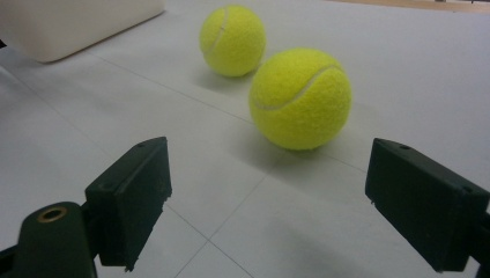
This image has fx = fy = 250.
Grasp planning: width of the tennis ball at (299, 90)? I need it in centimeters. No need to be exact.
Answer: ~6cm.
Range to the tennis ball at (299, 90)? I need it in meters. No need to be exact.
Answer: ~0.14m.
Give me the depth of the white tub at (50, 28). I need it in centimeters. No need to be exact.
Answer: ~33cm.
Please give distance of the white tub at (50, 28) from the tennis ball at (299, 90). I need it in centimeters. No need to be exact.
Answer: ~36cm.
